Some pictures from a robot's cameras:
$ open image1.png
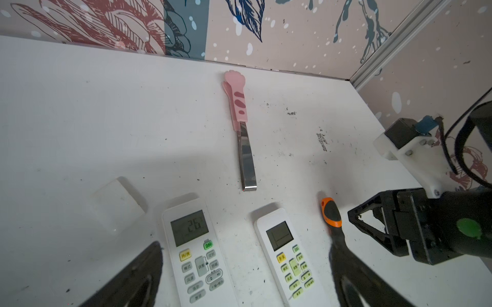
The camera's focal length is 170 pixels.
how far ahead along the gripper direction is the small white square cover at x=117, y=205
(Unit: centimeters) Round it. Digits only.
9
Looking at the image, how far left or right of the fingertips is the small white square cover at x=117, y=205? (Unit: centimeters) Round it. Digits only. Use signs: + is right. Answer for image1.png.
-14
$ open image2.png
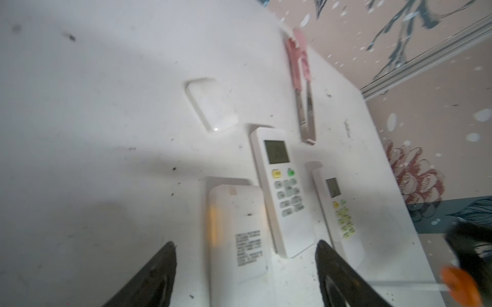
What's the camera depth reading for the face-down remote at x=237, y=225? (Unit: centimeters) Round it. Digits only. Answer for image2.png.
14
